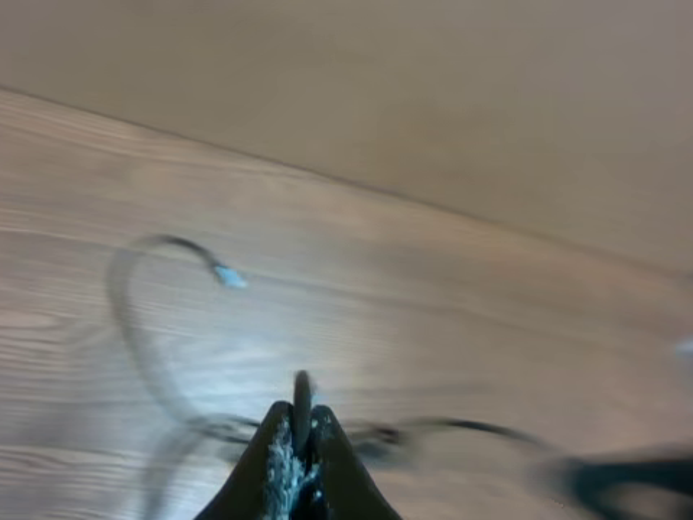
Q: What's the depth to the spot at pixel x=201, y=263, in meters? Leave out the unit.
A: 0.541
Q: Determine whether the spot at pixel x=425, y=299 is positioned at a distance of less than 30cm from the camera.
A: No
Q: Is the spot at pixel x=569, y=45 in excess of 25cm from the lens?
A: Yes
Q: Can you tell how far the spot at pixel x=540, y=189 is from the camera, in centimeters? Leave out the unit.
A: 68.8
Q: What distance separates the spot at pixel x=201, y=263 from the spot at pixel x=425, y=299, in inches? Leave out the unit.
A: 12.2
